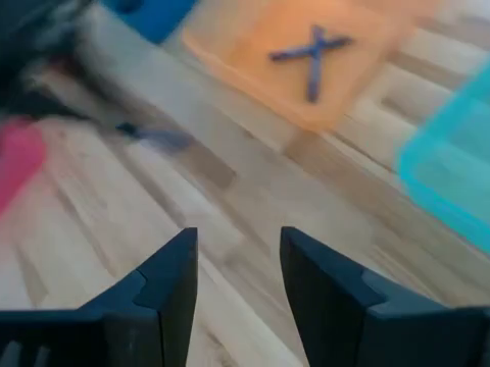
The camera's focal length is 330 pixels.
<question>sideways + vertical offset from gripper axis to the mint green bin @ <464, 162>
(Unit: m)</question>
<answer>right by 0.198 / down by 0.023</answer>
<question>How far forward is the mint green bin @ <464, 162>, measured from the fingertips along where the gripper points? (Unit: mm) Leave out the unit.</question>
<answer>165</answer>
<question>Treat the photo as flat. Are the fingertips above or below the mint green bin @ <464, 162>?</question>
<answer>below</answer>
